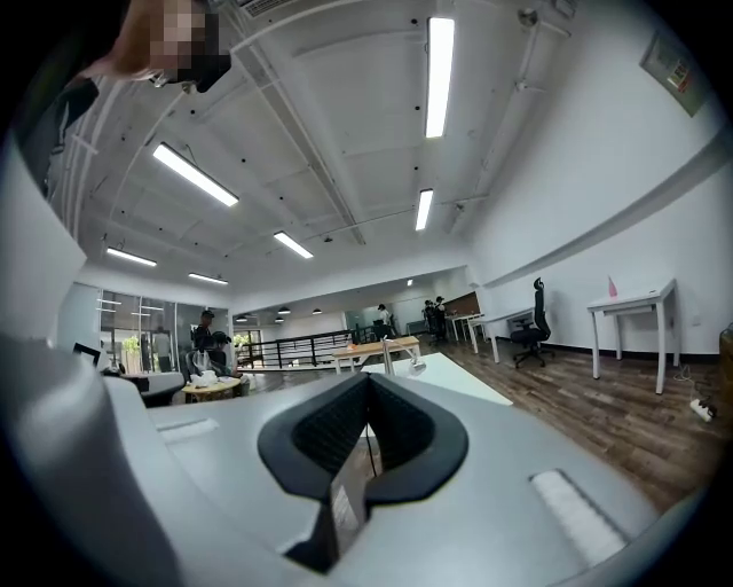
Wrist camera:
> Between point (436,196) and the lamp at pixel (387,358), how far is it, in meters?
approx. 3.50 m
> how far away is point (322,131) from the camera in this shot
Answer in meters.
approx. 1.66 m
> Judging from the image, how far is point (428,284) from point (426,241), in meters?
approx. 1.50 m
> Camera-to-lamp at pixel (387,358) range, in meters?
approx. 0.66 m
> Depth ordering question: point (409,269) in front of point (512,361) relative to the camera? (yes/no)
no
